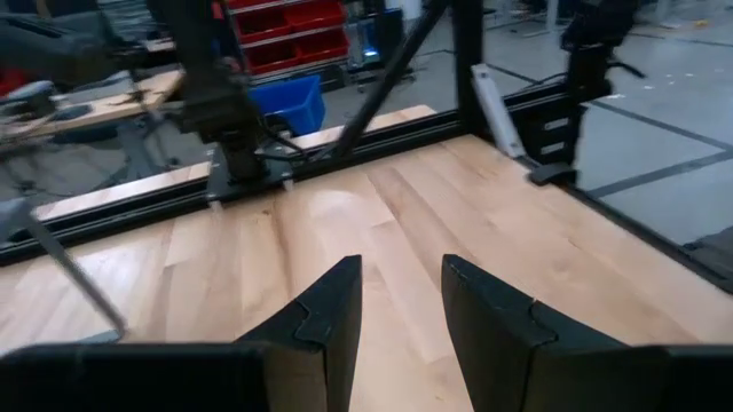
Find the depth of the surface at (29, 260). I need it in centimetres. 50.7
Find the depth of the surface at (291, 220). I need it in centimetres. 48.1
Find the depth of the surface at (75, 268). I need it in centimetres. 31.2
